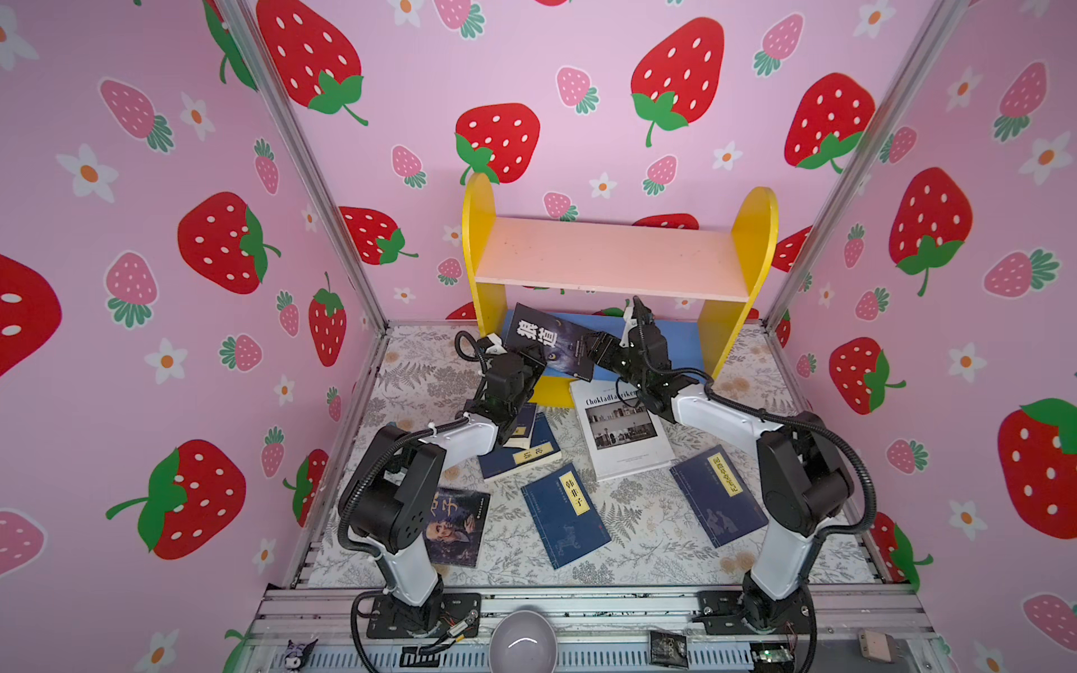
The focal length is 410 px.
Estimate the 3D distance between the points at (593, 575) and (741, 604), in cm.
27.1
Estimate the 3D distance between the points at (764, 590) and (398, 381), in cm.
93.7
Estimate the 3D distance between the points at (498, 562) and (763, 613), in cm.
47.4
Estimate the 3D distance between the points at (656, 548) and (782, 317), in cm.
81.4
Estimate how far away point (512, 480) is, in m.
0.93
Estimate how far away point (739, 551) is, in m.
0.83
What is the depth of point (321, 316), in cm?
97.4
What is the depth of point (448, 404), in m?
1.06
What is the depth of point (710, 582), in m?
0.80
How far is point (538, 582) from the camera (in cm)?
79.6
